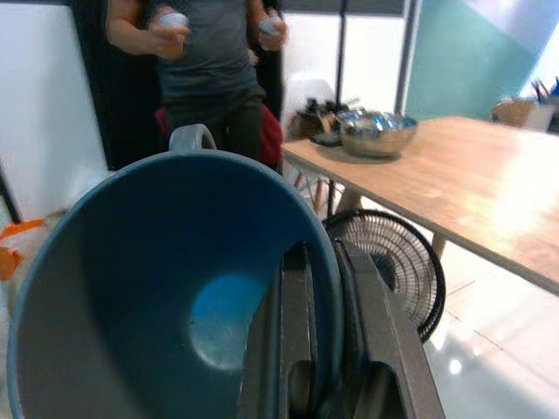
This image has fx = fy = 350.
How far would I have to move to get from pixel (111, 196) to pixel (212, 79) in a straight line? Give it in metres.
0.97 metres
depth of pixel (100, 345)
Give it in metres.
0.11 metres
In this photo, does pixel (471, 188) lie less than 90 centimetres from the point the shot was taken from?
Yes
